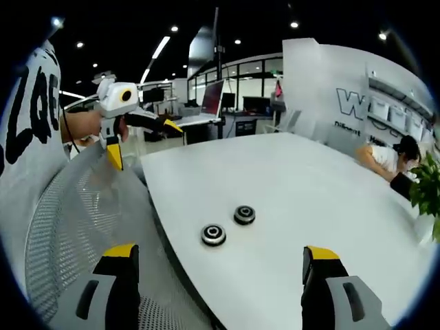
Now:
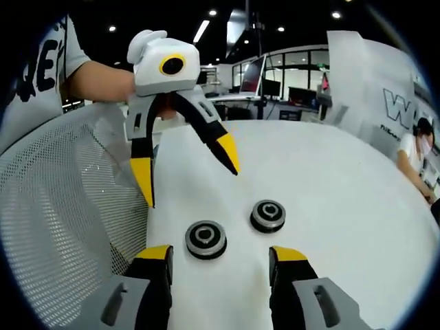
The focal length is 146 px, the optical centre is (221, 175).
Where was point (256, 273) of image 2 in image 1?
[247, 247]
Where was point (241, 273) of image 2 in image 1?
[239, 249]
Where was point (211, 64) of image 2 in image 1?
[167, 80]
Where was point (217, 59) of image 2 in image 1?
[173, 74]
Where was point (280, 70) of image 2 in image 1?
[235, 80]
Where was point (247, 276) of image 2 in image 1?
[243, 249]
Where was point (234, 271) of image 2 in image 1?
[234, 248]
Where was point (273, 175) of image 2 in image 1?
[241, 188]
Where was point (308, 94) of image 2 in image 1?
[262, 102]
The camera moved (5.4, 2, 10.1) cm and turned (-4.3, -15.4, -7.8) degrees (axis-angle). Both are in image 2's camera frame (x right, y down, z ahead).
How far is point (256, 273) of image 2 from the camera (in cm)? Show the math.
Match in image 1: (247, 247)
Lens distortion: too large to triangulate
Depth ≈ 11.6 cm
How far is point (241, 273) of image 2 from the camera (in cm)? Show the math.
Match in image 1: (239, 249)
Lens distortion: too large to triangulate
Depth ≈ 11.7 cm
